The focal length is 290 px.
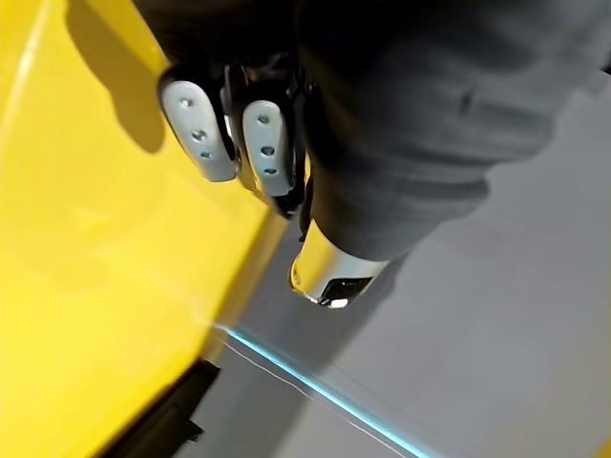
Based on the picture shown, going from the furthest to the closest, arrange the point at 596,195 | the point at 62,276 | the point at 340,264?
the point at 596,195 > the point at 62,276 > the point at 340,264

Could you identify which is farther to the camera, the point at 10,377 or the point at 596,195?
the point at 596,195

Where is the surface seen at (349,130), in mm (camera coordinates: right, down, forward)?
(8, -23, 62)

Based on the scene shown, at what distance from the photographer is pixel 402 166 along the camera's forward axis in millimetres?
65

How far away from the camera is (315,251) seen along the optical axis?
0.106m

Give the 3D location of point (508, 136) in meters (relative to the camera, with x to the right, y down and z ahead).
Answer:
(0.041, -0.021, 0.061)

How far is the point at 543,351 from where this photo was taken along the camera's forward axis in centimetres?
76.4

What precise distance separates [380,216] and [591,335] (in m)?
1.010

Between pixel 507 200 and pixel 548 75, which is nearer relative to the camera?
pixel 548 75

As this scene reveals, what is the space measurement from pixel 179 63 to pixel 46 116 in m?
0.063

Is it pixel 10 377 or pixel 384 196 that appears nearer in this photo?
pixel 384 196

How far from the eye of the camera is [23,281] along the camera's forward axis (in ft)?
0.405

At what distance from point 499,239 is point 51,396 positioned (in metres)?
0.842

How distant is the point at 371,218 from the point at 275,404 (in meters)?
0.901

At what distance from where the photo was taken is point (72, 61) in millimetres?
101

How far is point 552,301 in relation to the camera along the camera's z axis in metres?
0.744

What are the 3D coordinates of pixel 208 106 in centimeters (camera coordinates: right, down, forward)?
(-3.0, -3.7, 8.2)

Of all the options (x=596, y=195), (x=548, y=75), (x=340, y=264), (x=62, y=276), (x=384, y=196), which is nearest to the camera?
(x=548, y=75)

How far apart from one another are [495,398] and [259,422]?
66.5 centimetres

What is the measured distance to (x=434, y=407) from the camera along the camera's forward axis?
80.7cm

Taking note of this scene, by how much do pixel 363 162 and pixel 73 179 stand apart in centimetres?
12.5

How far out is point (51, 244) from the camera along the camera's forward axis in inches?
4.95

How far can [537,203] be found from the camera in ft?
2.328
